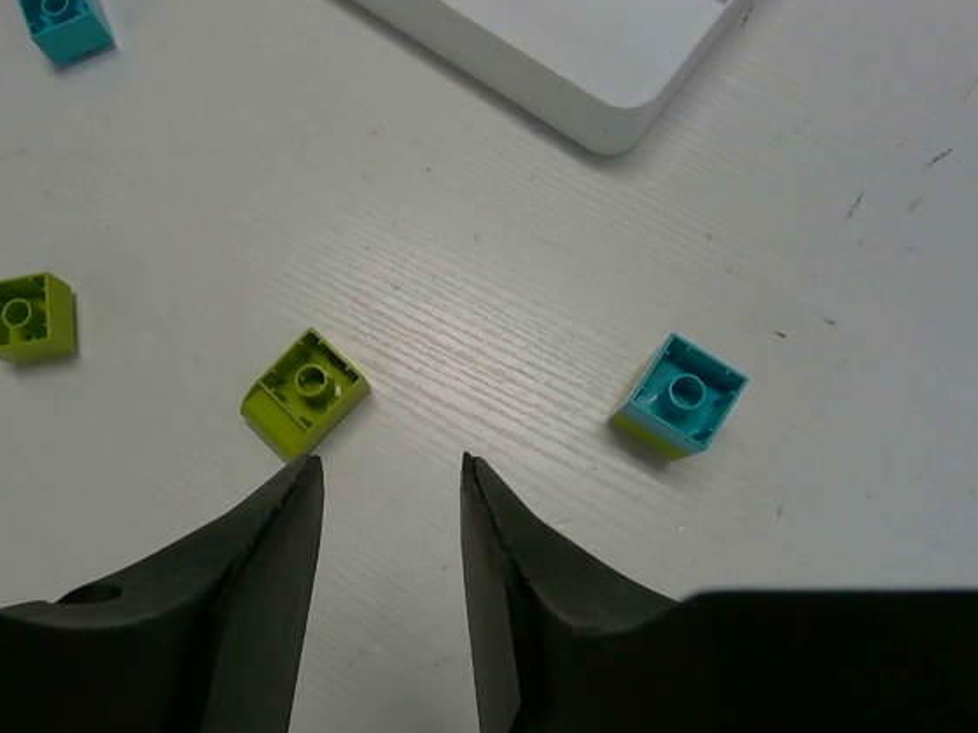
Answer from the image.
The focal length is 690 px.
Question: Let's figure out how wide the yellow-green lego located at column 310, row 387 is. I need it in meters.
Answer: approximately 0.047 m

